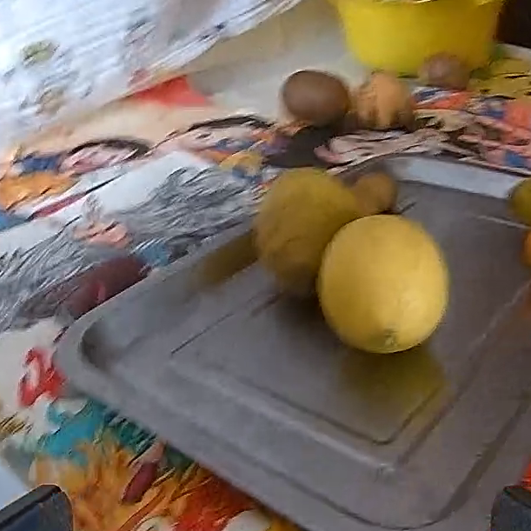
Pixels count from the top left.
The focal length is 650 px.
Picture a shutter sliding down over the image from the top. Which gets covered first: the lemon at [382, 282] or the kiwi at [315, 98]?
The kiwi.
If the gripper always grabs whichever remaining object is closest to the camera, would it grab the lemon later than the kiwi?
No.
